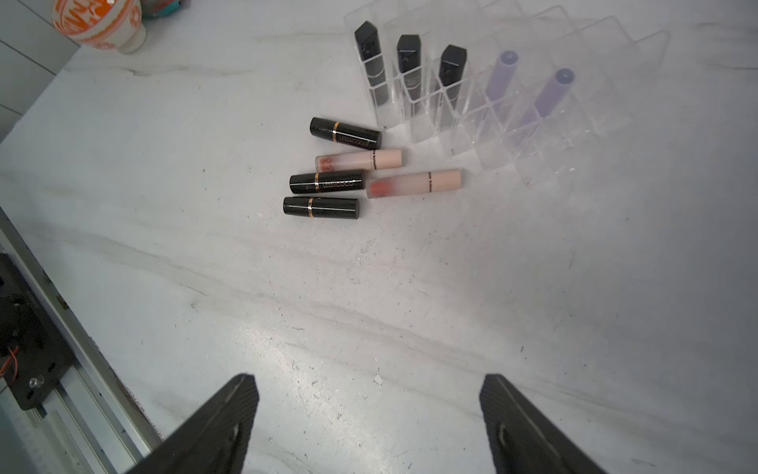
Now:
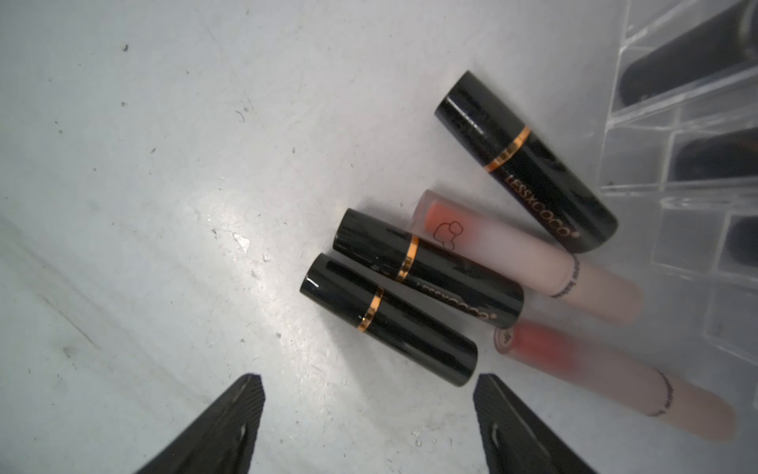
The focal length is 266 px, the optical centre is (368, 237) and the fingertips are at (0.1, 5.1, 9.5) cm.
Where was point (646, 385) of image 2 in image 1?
[422, 181]
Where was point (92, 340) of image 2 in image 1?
[204, 293]
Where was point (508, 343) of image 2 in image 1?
[369, 193]
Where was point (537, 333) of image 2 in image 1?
[377, 185]
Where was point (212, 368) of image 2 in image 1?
[259, 276]
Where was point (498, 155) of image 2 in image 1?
[333, 133]
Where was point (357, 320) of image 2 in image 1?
[308, 213]
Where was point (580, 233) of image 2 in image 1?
[370, 141]
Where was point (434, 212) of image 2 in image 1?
[322, 161]
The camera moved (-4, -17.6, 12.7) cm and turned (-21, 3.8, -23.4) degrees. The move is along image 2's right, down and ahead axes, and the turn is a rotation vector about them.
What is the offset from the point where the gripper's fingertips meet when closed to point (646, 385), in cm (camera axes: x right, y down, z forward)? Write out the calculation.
In image 1: (422, 181)
Lens distortion: small
Without the rotation = (422, 181) rotated by (21, -3.8, 23.4) degrees = (452, 98)
Parallax in y = 98 − 385 = -287 px
Pixels from centre = 98 − 237 = -139 px
Depth = (focal length × move down − pixels from centre × move ahead) ÷ parallax = (266 × (-17.6) − (-139) × 12.7) ÷ (-287) = (-4681.6 − (-1765.3)) ÷ (-287) = -2916.3 ÷ (-287) = 10.2 cm
Right of the camera ≈ 10.7 cm
Down from the camera ≈ 5.4 cm
From the fingertips = (right, down, depth) − fingertips = (10.7, 5.4, 10.2) − (0.1, 5.1, 9.5) = (10.6, 0.3, 0.7) cm
Is that point where the fingertips would close? no
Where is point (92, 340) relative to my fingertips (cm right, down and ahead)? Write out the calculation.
In image 1: (204, 293)
Lens distortion: small
Without the rotation = (204, 293) rotated by (21, -3.8, 23.4) degrees = (183, 117)
Parallax in y = 117 − 340 = -223 px
Pixels from centre = 117 − 237 = -120 px
Depth = (focal length × move down − pixels from centre × move ahead) ÷ parallax = (266 × (-17.6) − (-120) × 12.7) ÷ (-223) = (-4681.6 − (-1524)) ÷ (-223) = -3157.6 ÷ (-223) = 14.2 cm
Right of the camera ≈ -14.8 cm
Down from the camera ≈ 5.2 cm
From the fingertips = (right, down, depth) − fingertips = (-14.8, 5.2, 14.2) − (0.1, 5.1, 9.5) = (-14.9, 0.1, 4.7) cm
Is that point where the fingertips would close? no
